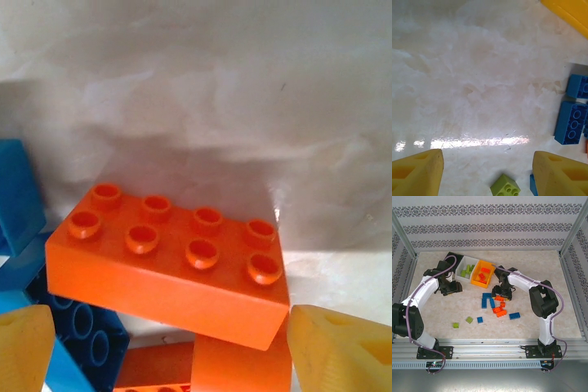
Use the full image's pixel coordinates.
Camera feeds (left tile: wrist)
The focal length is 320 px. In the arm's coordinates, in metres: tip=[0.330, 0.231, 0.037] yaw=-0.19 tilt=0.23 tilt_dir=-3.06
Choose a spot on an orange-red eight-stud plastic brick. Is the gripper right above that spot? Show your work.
Orange-red eight-stud plastic brick: at (169, 269)
Where the gripper would land: (171, 320)
Gap right in the picture ~ 0.001 m
Gap up in the picture ~ 0.022 m
Picture right, in the arm's axes = (cos(yaw), sin(yaw)) = (cos(-0.19), sin(-0.19)) = (0.982, -0.189)
Picture up, in the arm's axes = (-sin(yaw), cos(yaw)) = (0.189, 0.982)
Move = gap right * picture right + gap up * picture up = 0.001 * (0.982, -0.189) + 0.022 * (0.189, 0.982) = (0.005, 0.021) m
New position = tip + move = (0.330, 0.231) + (0.005, 0.021) = (0.335, 0.252) m
Distance to move = sqrt(0.005**2 + 0.021**2) = 0.022 m
Lined up (within 0.02 m)? 0.022 >= 0.02, so no
